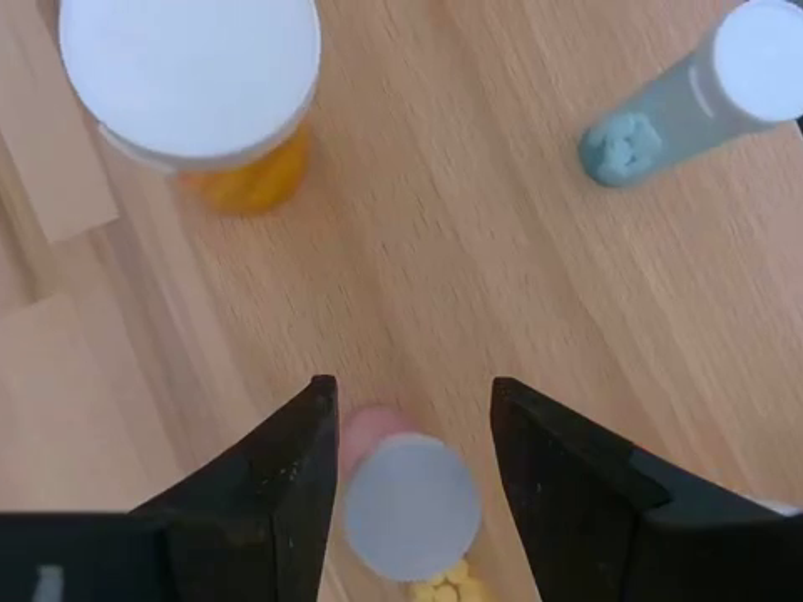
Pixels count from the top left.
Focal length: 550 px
<question>Along the gripper's pointing direction, would the small white-capped bottle near (748, 82) lie beyond a 2 inches advance? Answer yes or no.</question>
<answer>No.</answer>
<question>Is the target, the white cap near (194, 69), left or right of where the fingers are?</question>
<answer>left</answer>
<question>gripper has to go right for the small white-capped bottle near (748, 82)? Answer yes or no.</question>
<answer>Yes.</answer>
